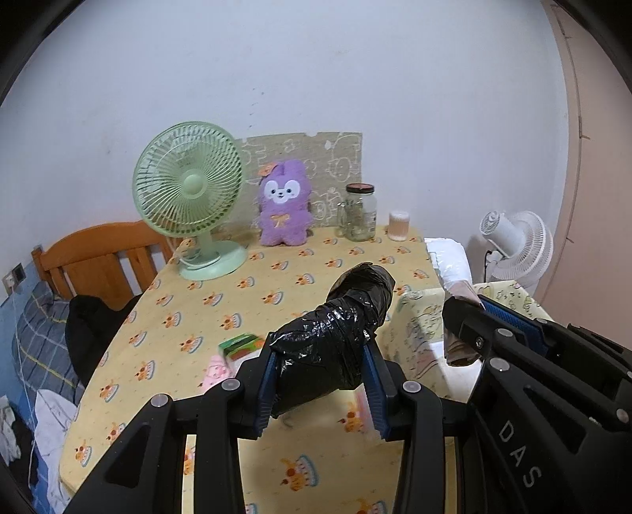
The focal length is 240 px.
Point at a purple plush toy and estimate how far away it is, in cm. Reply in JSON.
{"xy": [283, 208], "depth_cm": 56.1}
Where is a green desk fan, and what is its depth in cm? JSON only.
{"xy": [190, 198], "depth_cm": 35.4}
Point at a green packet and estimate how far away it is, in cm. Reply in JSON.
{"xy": [241, 344], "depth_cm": 27.6}
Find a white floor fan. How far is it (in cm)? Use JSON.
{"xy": [514, 245], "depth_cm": 57.8}
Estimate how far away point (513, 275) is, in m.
0.582
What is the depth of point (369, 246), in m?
0.584
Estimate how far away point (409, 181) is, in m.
0.654
